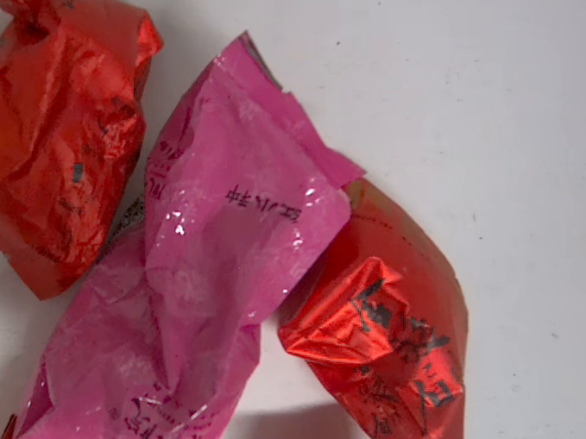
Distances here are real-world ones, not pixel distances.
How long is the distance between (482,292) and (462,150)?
51 millimetres

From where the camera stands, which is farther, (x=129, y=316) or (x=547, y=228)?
(x=547, y=228)

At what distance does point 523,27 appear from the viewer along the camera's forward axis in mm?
256

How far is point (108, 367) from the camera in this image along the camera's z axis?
0.136 m

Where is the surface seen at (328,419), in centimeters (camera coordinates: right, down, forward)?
(1.1, 6.8, 21.7)

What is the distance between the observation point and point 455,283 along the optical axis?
21.3cm

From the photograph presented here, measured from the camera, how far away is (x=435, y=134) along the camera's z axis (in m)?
0.236

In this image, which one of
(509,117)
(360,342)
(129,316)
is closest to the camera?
(129,316)

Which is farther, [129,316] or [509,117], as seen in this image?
[509,117]

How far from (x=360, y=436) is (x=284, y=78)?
4.84 inches

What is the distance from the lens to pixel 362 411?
0.201m

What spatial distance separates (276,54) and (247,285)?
0.277ft

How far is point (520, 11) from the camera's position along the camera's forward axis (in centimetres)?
25.5

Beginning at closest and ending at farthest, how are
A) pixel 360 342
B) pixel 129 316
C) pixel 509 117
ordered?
pixel 129 316
pixel 360 342
pixel 509 117

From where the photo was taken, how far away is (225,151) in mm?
156

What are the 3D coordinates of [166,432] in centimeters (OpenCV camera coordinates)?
(-3.0, 4.9, 13.6)

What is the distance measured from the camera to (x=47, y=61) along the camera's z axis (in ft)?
0.426

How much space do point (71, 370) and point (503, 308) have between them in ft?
0.585

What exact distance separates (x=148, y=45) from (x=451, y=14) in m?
0.121

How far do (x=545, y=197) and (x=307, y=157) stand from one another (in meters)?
0.135

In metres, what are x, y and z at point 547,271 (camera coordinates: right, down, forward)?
(0.093, 0.021, 0.268)

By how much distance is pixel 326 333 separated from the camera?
0.189 meters

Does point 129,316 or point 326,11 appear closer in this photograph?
point 129,316
